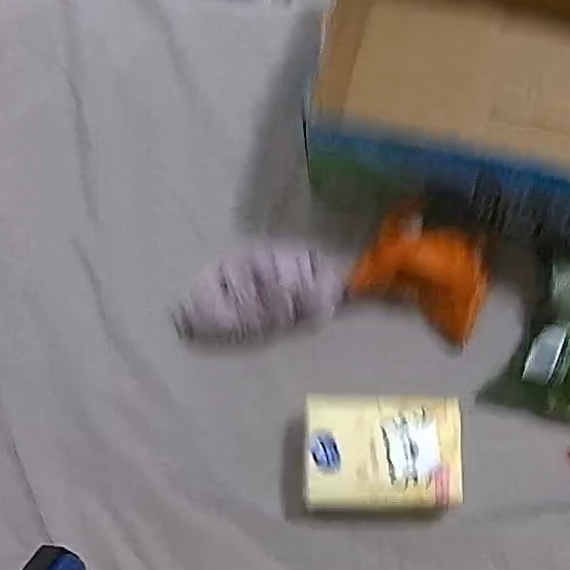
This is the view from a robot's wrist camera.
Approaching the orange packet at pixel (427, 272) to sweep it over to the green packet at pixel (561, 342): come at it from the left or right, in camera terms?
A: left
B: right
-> A
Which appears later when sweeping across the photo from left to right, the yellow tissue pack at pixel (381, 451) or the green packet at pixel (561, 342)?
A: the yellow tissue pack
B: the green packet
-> B
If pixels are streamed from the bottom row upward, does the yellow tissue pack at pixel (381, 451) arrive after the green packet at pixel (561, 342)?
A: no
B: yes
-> A
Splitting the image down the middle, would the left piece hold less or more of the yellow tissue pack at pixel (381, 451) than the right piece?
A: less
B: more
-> A
